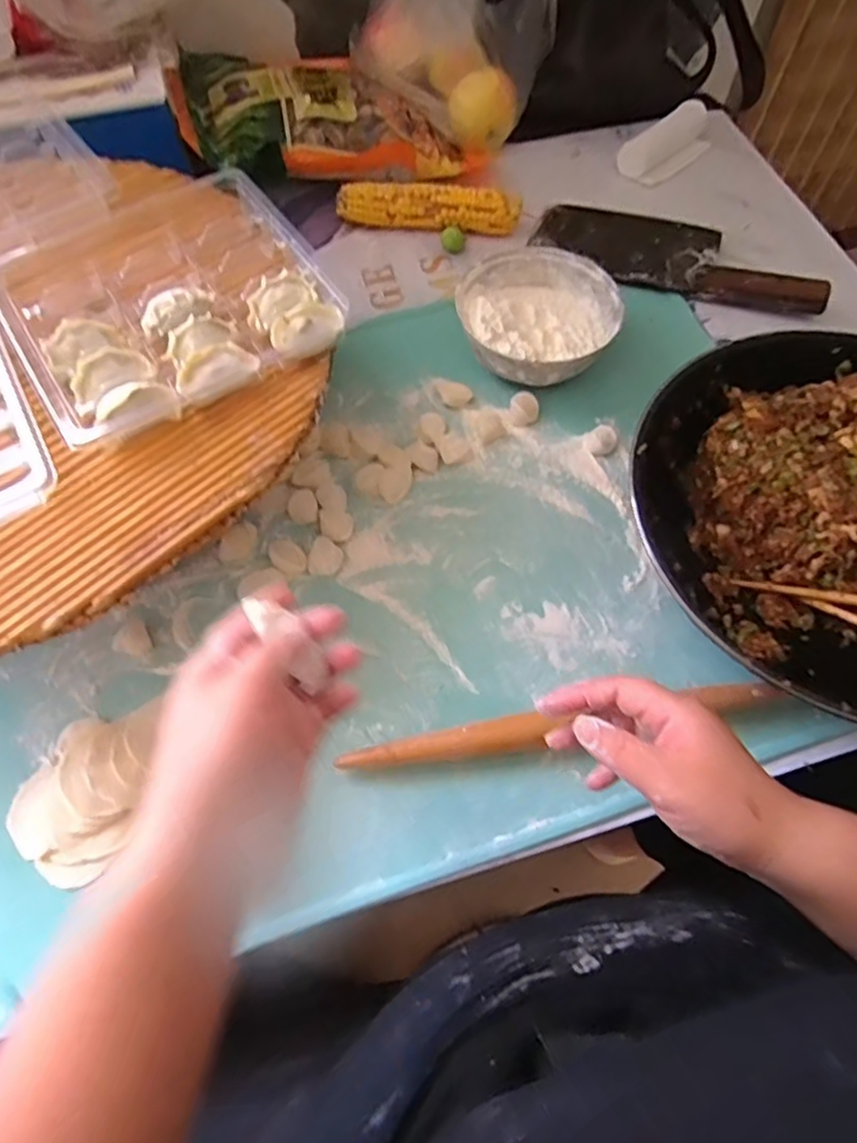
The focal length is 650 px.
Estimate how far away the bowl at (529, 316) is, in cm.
59.4
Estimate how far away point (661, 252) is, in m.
0.649
